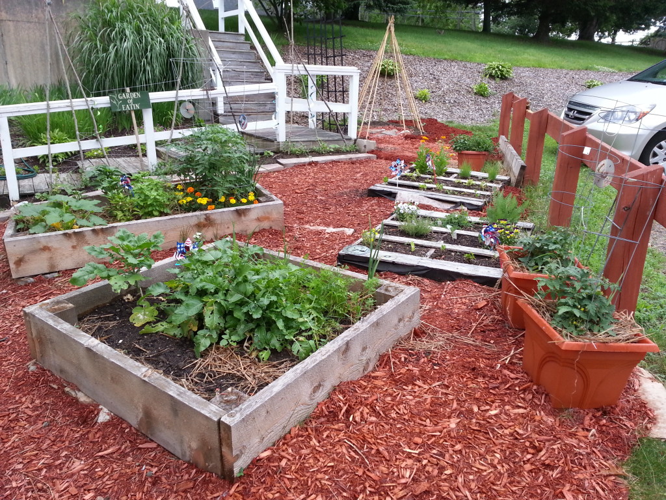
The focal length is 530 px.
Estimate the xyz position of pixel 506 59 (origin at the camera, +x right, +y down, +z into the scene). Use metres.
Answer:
(5.54, -6.08, 17.02)

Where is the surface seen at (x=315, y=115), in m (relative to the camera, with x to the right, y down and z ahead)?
(-0.27, -2.11, 8.38)

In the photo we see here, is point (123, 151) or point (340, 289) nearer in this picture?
point (340, 289)

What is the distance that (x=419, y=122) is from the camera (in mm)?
10000

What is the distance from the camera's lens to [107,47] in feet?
26.3

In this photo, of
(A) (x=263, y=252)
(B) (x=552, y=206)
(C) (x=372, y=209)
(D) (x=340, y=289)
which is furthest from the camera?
(C) (x=372, y=209)

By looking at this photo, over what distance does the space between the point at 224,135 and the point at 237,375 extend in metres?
2.61

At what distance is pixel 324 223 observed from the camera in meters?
4.96

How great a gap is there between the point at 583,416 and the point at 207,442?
64.4 inches

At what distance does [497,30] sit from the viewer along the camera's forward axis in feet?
139

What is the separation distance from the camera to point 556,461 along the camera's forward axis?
84.2 inches

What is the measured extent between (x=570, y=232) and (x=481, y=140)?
4.04 meters

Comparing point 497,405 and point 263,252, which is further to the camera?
point 263,252

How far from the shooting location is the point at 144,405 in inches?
88.1

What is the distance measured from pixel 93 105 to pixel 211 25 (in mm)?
8935

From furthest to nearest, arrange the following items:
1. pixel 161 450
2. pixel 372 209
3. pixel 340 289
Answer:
pixel 372 209 > pixel 340 289 > pixel 161 450

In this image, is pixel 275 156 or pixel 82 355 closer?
pixel 82 355

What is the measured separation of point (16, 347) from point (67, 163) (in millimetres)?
4028

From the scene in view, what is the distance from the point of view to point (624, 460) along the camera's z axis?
2.20m

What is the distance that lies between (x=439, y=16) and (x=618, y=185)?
32007 mm

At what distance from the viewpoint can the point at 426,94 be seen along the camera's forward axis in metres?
12.8

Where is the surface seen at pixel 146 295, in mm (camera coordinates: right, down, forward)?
(-992, 243, 2826)

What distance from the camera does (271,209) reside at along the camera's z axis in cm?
456
